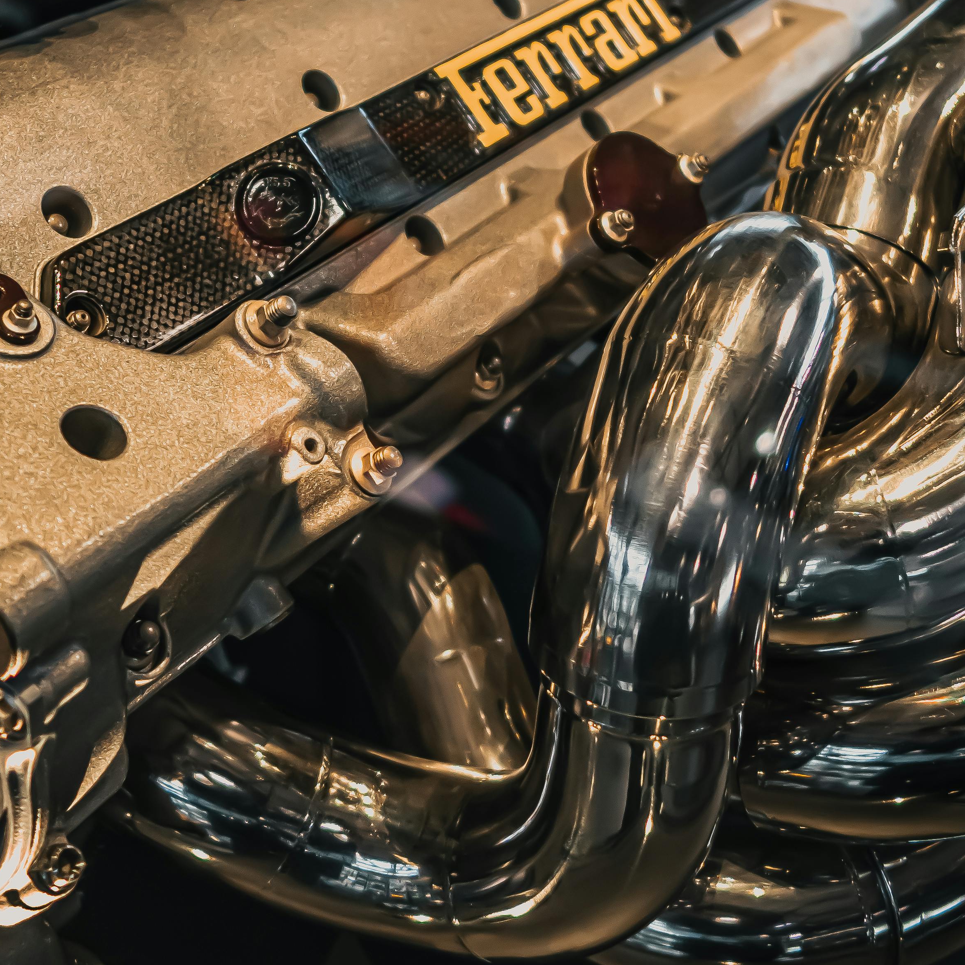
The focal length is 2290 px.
Give the depth of the curved exhaust tube at <597, 642> relative to the camera. A rough figure will do.
27 inches.
Identify whichever of the point at <646, 420> and the point at <876, 97> lies farther from the camera.
The point at <876, 97>.
What's the range from the camera to the point at <660, 821>? A rough figure will do.
27 inches.
What's the range from the camera to the point at <594, 662>? A rough figure will do.
27 inches.
